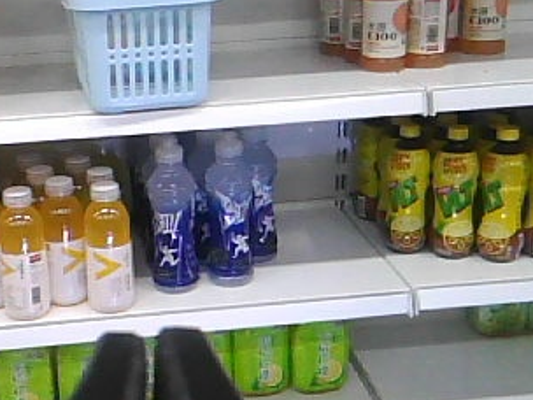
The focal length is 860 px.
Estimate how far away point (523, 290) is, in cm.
125.2
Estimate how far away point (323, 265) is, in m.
1.34
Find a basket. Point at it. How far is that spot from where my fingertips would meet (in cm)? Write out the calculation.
Where the fingertips would meet: pixel (153, 391), depth ≈ 12.0 cm
Basket: pixel (141, 23), depth ≈ 105.5 cm
Ahead = object depth - fingertip depth = 105.5 - 12.0 = 93.5 cm
Right of the fingertips ≈ -1.3 cm
Down from the fingertips ≈ -21.6 cm
Total distance = √(ahead² + right² + down²) = √(93.5² + (-1.3)² + (-21.6)²) = 96.0 cm
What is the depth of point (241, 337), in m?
1.41
